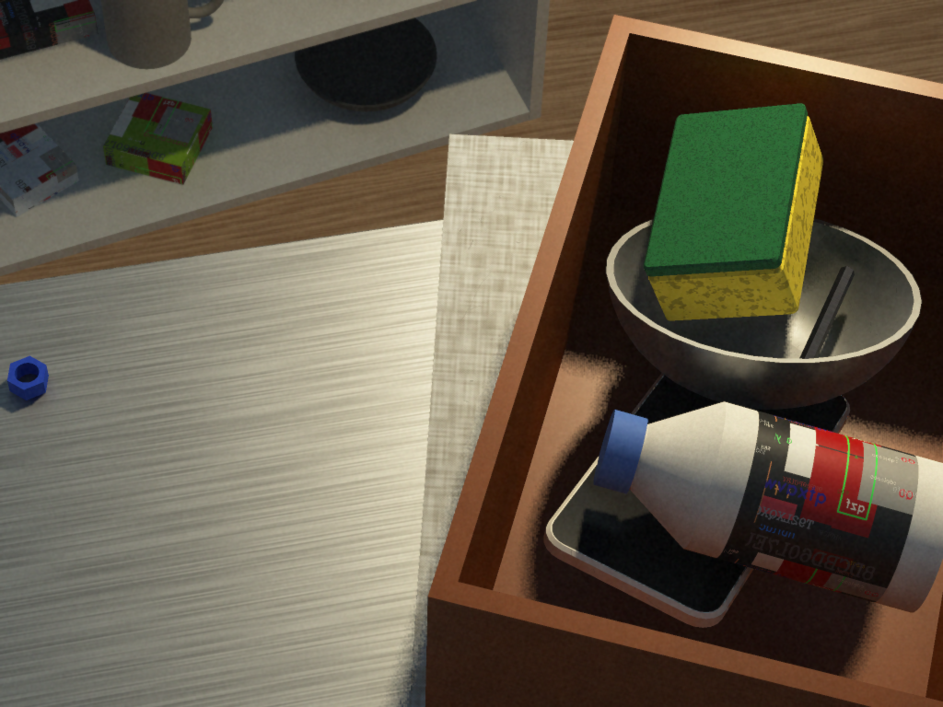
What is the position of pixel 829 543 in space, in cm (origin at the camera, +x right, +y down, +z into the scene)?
(13.3, 7.1, 82.6)

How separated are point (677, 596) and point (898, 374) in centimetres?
21.1

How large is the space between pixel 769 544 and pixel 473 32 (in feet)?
5.06

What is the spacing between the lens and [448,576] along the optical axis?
0.80 metres

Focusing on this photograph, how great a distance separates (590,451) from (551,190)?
15.2 centimetres

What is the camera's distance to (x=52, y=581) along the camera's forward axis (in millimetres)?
931

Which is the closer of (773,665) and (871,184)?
(773,665)

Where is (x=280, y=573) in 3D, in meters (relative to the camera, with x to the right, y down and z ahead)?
(-0.080, 0.092, 0.936)

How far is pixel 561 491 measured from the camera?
960 mm

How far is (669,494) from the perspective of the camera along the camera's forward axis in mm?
834

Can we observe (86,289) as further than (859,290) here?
Yes

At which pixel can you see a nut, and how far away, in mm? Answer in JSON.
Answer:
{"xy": [25, 369], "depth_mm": 989}

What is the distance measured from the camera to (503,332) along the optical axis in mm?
1013

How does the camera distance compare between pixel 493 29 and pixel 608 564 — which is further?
pixel 493 29

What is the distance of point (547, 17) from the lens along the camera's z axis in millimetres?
2148

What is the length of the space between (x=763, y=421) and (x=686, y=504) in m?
0.04

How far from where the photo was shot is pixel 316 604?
92.8 cm

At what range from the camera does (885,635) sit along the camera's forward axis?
0.92 meters

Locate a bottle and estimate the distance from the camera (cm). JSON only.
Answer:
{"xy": [785, 499], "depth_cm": 82.4}
